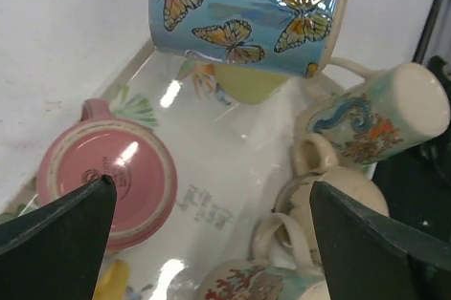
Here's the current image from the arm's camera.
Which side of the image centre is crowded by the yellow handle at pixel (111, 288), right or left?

left

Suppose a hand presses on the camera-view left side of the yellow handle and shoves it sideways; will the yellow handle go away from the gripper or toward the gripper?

toward the gripper

